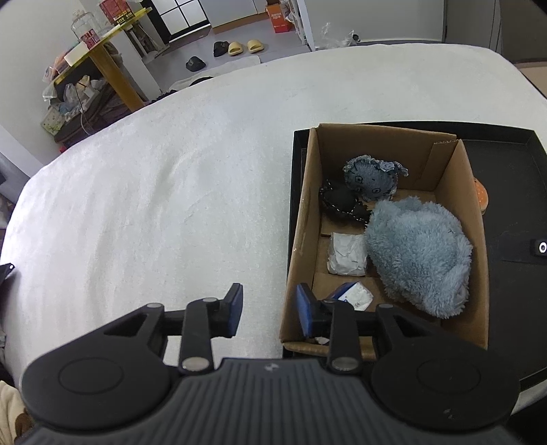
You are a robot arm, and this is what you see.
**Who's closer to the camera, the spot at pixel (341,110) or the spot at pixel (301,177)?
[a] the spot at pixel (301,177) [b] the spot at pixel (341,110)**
a

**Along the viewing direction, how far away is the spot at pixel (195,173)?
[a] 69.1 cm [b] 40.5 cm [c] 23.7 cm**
b

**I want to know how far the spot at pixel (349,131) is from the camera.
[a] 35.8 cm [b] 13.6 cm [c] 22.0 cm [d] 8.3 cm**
c

